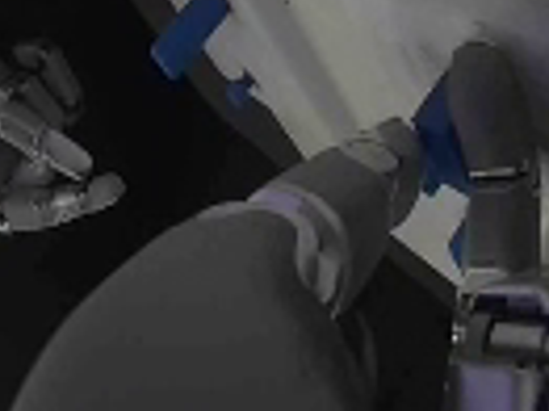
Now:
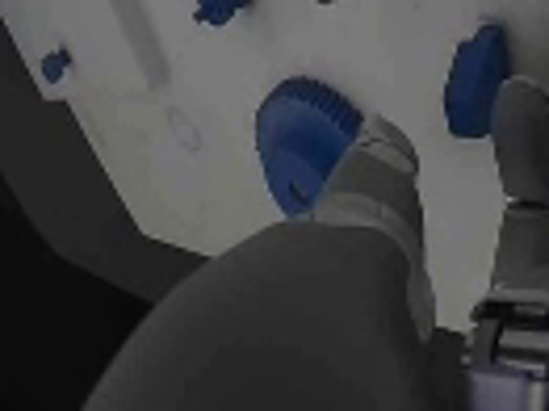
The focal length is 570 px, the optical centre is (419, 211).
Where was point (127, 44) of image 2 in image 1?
[322, 119]
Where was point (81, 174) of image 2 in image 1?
[253, 102]
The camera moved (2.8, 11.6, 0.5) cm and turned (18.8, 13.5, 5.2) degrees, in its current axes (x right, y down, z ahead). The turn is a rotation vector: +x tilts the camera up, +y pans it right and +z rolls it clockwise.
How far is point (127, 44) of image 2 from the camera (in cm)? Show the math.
In image 1: (322, 119)
Lens distortion: too large to triangulate
Estimated depth ≈ 23.4 cm
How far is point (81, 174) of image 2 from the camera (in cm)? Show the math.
In image 1: (253, 102)
Lens distortion: too large to triangulate
Estimated depth ≈ 41.7 cm
